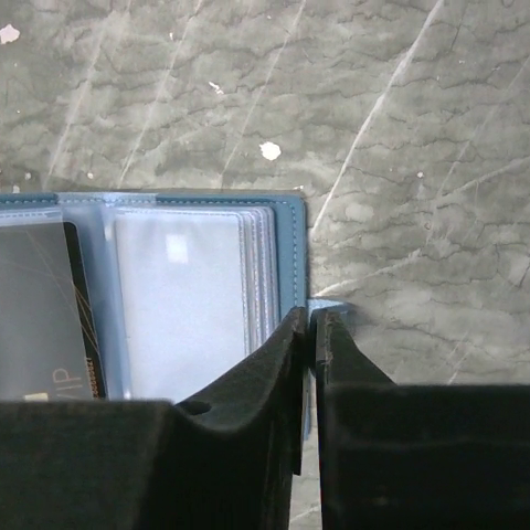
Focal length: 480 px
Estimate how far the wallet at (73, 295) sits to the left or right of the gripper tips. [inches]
3.9 in left

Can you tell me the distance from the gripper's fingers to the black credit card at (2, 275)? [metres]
Approximately 0.136 m

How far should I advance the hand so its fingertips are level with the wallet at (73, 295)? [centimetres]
Approximately 3.1 cm

